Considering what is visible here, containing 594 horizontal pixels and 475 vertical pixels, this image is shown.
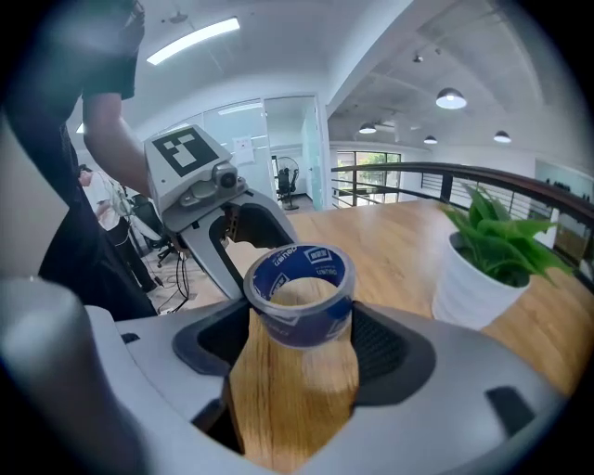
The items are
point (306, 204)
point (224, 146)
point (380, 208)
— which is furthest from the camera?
point (306, 204)

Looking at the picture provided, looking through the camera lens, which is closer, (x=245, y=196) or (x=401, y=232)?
(x=245, y=196)

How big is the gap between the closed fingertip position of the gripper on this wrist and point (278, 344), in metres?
0.082

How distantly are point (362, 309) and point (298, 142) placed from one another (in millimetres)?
5346

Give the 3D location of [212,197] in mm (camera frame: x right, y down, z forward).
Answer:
(-89, -39, 129)

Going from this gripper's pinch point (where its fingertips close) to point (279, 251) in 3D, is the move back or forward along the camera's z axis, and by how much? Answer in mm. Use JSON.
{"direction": "forward", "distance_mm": 32}

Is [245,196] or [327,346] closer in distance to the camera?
[327,346]

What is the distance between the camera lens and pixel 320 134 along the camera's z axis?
2.172 m

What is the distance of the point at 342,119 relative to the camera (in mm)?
4039

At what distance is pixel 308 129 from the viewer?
8.877 feet

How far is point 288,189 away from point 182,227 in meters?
4.930

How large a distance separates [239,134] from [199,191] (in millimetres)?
2734

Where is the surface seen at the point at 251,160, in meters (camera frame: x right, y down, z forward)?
(-0.824, -1.317, 2.258)

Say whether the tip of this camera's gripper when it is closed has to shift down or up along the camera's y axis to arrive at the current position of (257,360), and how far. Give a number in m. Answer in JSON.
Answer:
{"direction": "down", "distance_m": 0.085}

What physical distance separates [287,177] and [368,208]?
14.598 ft

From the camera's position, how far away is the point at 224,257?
0.117 metres

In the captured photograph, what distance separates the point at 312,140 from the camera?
2665 mm

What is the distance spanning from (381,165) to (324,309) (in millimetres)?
1571

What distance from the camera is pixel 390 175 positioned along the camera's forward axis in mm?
5770

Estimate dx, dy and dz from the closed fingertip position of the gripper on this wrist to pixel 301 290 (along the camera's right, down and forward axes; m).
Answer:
(0.011, 0.034, 0.104)

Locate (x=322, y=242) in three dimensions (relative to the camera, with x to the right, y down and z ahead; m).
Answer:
(0.059, 0.018, 0.341)

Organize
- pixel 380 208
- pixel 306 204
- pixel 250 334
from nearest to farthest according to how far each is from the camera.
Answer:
pixel 250 334
pixel 380 208
pixel 306 204

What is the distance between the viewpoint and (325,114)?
2.014 meters

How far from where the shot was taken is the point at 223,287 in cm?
10.5

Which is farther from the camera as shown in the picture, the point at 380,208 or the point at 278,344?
the point at 380,208

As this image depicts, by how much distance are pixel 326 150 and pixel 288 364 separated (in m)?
2.784

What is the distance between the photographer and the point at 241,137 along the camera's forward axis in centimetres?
206.6
